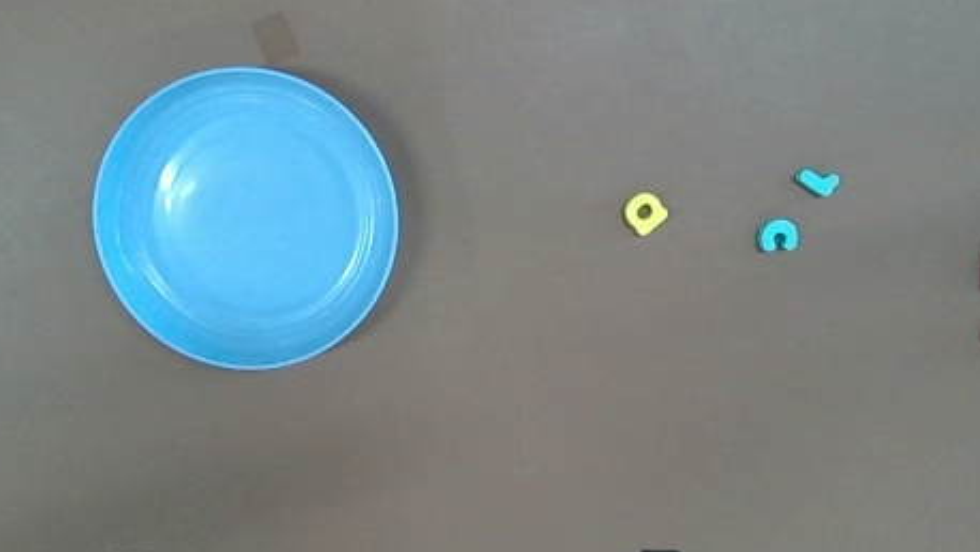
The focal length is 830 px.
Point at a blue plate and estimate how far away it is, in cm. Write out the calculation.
Position in the image: (242, 195)
Edge pixels: (246, 67), (246, 369)
Span in pixels = 369 − 67 = 302 px
Real span ≈ 19.8 cm
Depth = focal length × real span ÷ span in pixels = 830 × 19.8 ÷ 302 = 54.4 cm
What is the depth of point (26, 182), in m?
0.553
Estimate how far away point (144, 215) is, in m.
0.549
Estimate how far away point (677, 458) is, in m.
0.592
